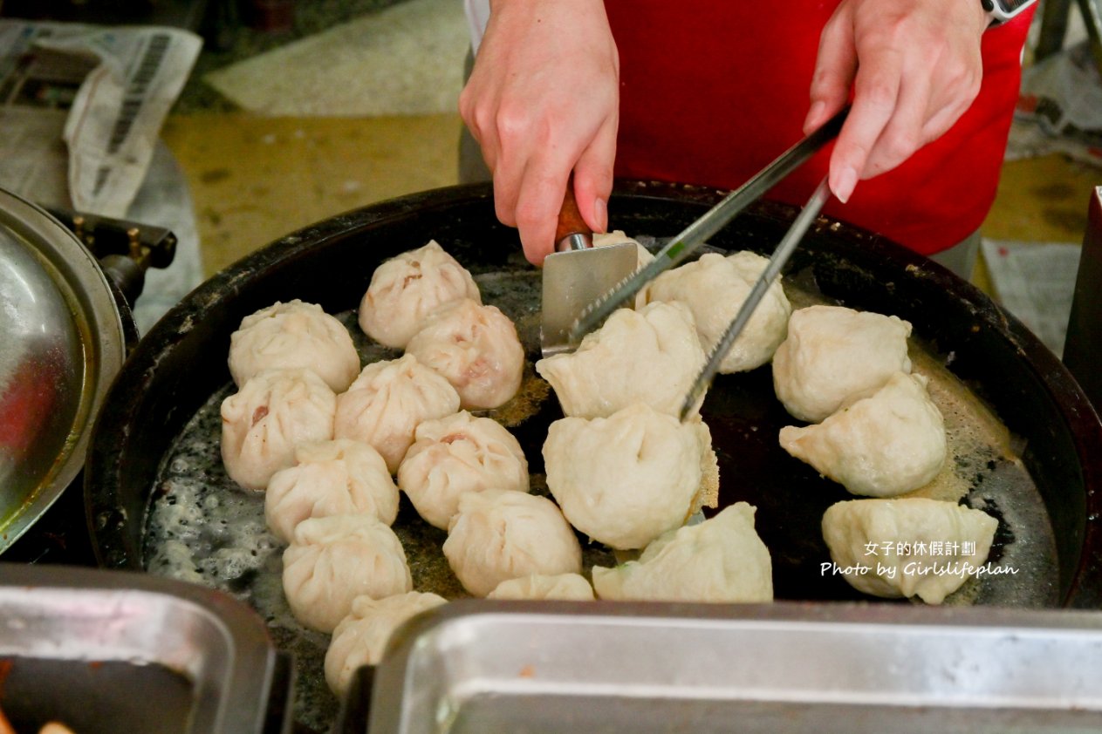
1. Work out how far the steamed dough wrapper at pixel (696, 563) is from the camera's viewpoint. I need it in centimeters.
82.4cm.
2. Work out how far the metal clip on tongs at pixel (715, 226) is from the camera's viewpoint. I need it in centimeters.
88.5cm.
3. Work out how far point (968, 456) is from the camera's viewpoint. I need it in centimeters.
92.2cm.
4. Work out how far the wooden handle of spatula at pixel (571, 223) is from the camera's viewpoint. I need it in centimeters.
90.6cm.
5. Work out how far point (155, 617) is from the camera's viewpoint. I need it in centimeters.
62.9cm.
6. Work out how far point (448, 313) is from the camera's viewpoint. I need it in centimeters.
97.9cm.
